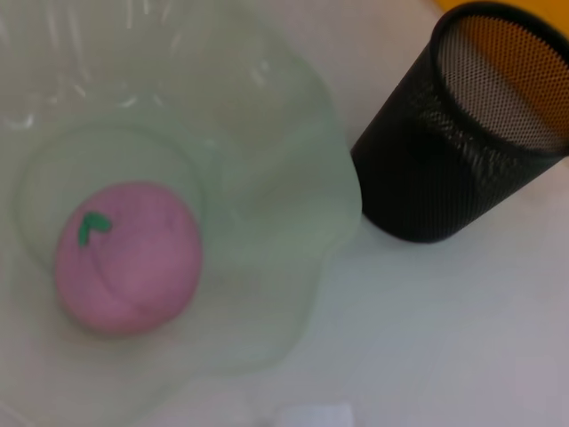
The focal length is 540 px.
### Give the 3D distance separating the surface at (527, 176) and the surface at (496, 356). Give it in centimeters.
11 cm

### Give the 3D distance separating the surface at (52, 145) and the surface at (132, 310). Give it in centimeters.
10 cm

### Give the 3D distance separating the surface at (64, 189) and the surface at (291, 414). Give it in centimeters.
16 cm

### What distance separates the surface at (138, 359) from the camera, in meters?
0.25 m

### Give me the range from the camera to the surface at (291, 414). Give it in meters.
0.26 m

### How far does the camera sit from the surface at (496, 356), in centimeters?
30 cm

